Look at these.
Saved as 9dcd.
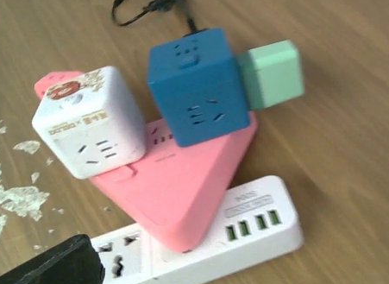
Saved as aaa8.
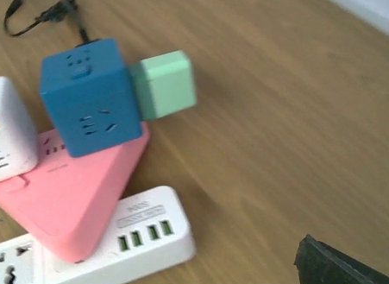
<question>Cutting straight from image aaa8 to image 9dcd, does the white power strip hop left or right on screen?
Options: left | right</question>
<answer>right</answer>
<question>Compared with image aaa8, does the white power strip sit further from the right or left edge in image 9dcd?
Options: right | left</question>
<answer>left</answer>
